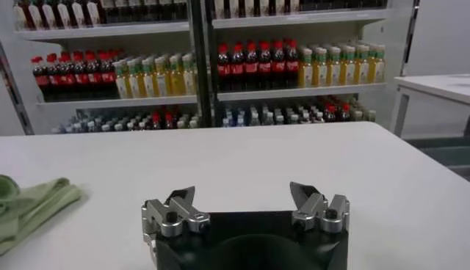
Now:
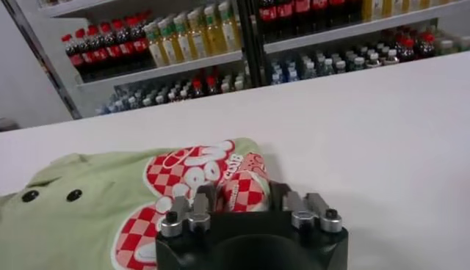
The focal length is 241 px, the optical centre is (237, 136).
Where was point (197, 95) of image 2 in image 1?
[154, 127]
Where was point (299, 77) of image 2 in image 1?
[246, 124]
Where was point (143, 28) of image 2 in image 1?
[113, 64]
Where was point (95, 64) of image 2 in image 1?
[60, 87]
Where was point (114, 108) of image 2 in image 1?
[71, 130]
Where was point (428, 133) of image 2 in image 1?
[265, 169]
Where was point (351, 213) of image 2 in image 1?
[194, 206]
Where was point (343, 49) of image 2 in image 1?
[285, 106]
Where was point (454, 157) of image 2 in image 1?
[266, 182]
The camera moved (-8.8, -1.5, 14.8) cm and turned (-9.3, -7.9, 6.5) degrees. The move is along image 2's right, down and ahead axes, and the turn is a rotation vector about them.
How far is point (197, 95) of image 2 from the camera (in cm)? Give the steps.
Match in image 1: (154, 127)
Lens distortion: small
Without the rotation = (154, 127) rotated by (9.3, 7.9, -6.5) degrees = (186, 96)
Shift in x = 186 - 197 = -11 px
Pixels from centre = 186 - 237 = -51 px
Depth = (focal length * move right - pixels from centre * move ahead) / shift = (241 * (-8.8) - (-51) * 14.8) / (-11) = (-2120.8 - (-754.8)) / (-11) = -1366 / (-11) = 124.2 cm
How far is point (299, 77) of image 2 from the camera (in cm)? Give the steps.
Match in image 1: (246, 124)
Lens distortion: small
Without the rotation = (246, 124) rotated by (9.3, 7.9, -6.5) degrees = (276, 81)
Shift in x = 276 - 299 = -23 px
Pixels from centre = 276 - 237 = 39 px
Depth = (focal length * move right - pixels from centre * move ahead) / shift = (241 * (-8.8) - 39 * 14.8) / (-23) = (-2120.8 - 577.2) / (-23) = -2698 / (-23) = 117.3 cm
